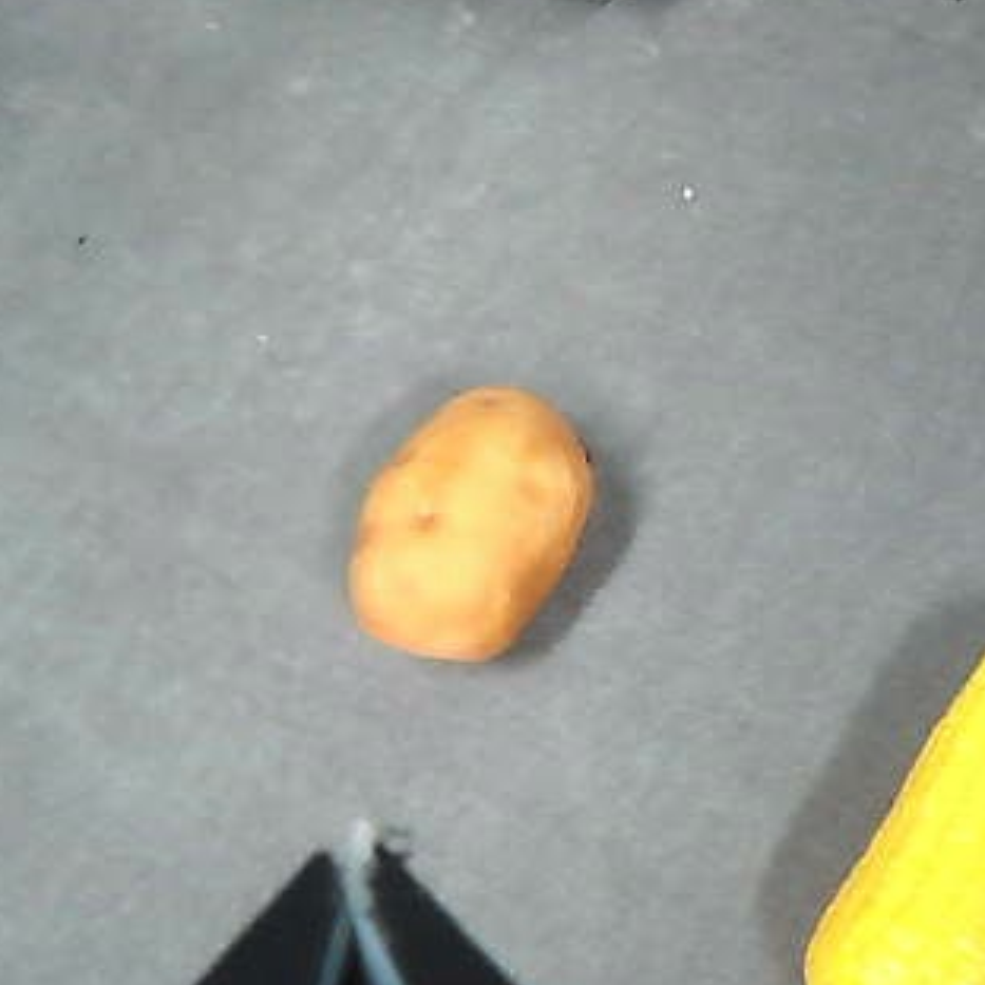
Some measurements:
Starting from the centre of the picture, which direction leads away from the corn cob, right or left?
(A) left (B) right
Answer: (A)
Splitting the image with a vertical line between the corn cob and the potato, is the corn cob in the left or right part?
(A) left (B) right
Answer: (B)
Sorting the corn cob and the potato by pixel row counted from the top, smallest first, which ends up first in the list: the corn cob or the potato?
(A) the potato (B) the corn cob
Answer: (A)
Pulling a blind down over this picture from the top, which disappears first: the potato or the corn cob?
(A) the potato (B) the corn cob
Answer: (A)
